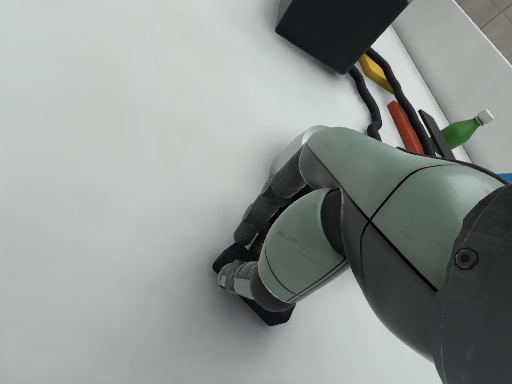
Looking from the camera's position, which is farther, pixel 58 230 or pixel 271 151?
pixel 271 151

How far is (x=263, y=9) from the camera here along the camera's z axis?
1.516 feet

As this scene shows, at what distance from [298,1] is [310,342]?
1.420 ft

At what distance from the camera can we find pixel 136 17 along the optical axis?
0.899 feet

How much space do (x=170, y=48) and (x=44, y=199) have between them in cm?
19.6

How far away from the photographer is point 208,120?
260 mm

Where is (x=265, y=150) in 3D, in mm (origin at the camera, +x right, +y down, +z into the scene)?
(10, -42, 286)

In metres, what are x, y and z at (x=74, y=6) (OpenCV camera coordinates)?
(-0.153, -0.156, 0.236)

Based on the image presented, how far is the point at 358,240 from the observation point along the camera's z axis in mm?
71

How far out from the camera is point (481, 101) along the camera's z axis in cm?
76.5

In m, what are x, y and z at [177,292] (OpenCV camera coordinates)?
(-0.048, 0.061, 0.171)

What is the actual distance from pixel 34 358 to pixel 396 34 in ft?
4.358

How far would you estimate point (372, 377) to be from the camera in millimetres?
222

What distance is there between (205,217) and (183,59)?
17.4 centimetres

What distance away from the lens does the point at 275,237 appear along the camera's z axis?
10.1 centimetres

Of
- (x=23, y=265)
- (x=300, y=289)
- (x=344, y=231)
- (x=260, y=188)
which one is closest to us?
(x=344, y=231)

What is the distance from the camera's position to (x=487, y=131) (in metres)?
0.734

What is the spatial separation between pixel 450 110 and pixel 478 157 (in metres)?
0.177

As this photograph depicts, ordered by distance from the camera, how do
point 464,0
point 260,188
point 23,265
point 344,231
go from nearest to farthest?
point 344,231 < point 23,265 < point 260,188 < point 464,0

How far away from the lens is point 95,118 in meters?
0.197

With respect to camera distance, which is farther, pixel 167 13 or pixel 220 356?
pixel 167 13

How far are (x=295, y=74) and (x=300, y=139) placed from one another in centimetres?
20.3

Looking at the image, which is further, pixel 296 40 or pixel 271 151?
pixel 296 40
